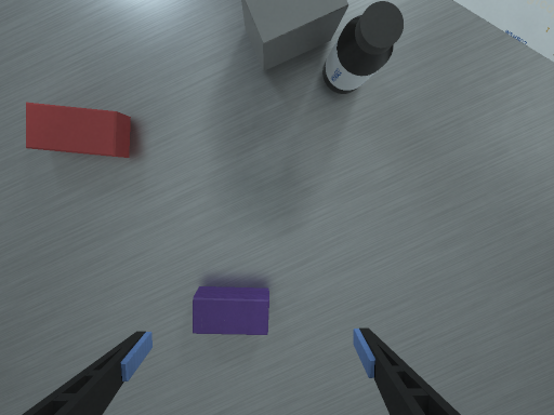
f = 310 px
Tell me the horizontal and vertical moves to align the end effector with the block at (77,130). 16.9cm to the left, 10.5cm up
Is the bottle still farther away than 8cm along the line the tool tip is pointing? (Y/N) Y
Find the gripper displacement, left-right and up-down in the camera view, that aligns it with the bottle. 7.1cm to the right, 15.5cm up
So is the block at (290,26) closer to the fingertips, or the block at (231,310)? the block at (231,310)
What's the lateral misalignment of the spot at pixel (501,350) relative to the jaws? 26.9cm to the right
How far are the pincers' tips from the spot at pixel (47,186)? 30.4cm
